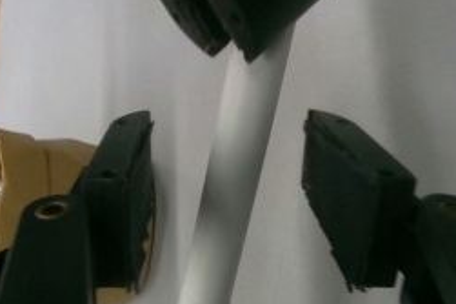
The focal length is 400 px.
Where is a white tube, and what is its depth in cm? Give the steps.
Location: (253, 79)
Endpoints: (207, 176), (254, 187)
Apparent span = sqrt((254 - 207)^2 + (187 - 176)^2) = 48 px
Actual span: about 1.1 cm
Depth = focal length * actual span / apparent span = 400 * 1.1 / 48 = 9.2 cm
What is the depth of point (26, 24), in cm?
37.7
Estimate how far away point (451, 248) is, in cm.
5.7
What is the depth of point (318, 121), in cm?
9.5
